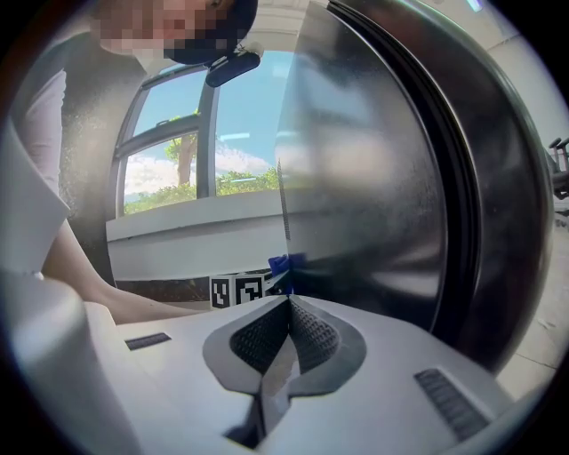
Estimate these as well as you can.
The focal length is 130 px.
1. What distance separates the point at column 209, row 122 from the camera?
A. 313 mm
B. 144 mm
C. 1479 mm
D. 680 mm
D.
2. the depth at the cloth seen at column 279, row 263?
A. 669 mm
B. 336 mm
B.
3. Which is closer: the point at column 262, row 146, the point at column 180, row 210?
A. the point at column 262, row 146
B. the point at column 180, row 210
B.
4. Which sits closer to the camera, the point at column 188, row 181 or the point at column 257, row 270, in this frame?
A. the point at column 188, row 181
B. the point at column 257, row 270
B.
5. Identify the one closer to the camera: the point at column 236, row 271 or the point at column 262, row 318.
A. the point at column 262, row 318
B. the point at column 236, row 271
A.
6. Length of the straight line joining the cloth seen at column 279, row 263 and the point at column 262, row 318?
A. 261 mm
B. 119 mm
A.
